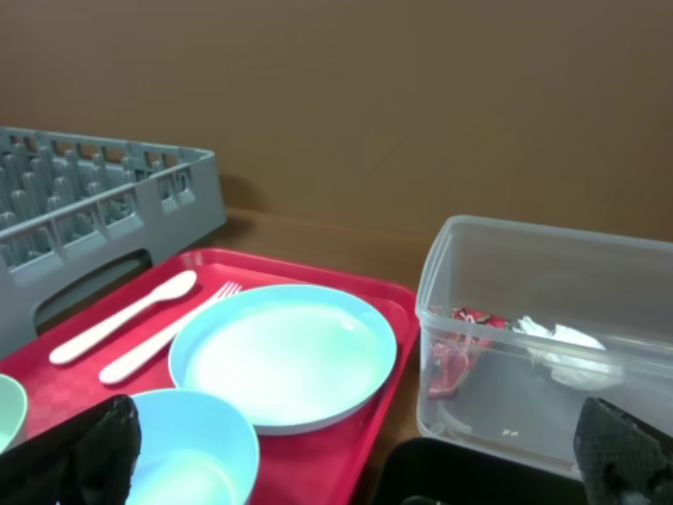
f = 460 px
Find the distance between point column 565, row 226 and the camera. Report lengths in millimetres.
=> 556mm.
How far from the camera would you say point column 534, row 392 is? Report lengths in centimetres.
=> 26.7cm from the camera.
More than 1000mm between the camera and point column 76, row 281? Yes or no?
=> no
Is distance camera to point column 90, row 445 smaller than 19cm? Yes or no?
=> yes
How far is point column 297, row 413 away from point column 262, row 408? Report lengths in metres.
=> 0.026m or so.
